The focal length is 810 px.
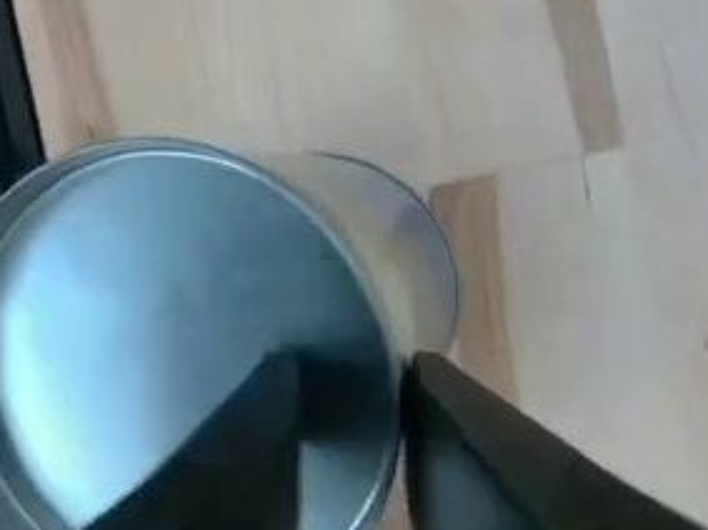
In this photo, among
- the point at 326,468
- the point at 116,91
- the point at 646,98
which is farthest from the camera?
the point at 116,91

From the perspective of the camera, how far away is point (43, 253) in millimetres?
101

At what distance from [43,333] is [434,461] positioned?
0.052 meters

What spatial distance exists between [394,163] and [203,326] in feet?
0.308

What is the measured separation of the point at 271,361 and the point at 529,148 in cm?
9.9

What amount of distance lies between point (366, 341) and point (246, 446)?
0.083 feet

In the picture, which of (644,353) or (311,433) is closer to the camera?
(311,433)

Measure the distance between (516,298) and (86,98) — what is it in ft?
0.376

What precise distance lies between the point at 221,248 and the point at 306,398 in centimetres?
2.1

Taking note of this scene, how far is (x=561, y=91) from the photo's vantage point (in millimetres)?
175

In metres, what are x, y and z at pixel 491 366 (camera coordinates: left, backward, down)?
(-0.030, -0.185, 0.023)

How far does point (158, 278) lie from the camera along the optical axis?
0.099m

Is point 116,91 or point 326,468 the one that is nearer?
point 326,468

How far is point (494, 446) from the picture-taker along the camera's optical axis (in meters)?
0.078

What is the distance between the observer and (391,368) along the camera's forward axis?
97mm

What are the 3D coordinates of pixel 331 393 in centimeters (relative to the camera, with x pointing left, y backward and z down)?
(0.3, -9.8, 1.6)

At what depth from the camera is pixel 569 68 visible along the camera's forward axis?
17.4 centimetres

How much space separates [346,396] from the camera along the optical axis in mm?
98

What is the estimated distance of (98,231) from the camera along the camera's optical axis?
3.90 inches

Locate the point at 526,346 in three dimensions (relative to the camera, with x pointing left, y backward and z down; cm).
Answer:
(-3.8, -18.3, 1.8)

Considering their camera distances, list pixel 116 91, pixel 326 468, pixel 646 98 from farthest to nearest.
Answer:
pixel 116 91 > pixel 646 98 > pixel 326 468

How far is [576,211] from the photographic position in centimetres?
17.7

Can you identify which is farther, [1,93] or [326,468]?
[1,93]
